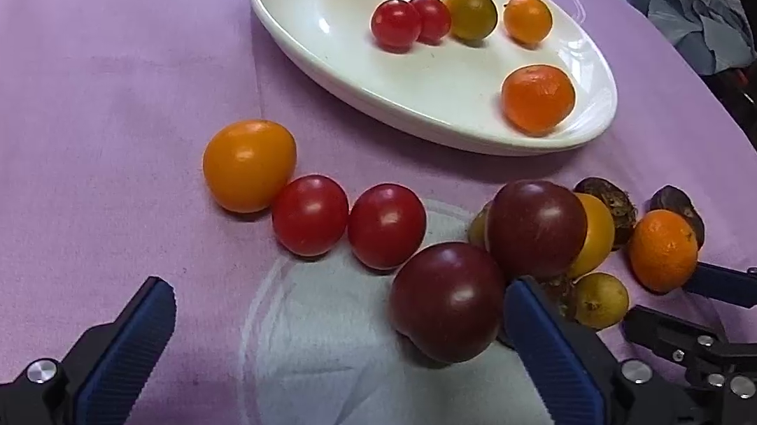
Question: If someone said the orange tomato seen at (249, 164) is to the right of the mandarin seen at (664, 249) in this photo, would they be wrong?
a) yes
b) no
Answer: a)

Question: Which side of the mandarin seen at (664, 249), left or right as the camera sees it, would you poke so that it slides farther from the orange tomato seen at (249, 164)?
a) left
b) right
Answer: a)

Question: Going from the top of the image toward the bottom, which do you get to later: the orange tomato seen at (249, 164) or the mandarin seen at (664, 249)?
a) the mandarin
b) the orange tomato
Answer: a)

